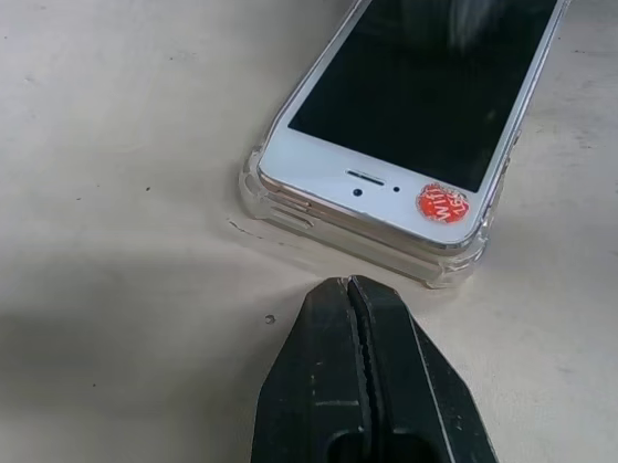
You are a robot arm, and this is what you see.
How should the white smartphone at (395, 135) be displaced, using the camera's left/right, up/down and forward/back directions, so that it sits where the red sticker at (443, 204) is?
Right 9 mm, then down 19 mm, then back 10 mm.
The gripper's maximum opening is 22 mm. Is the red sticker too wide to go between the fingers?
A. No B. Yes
A
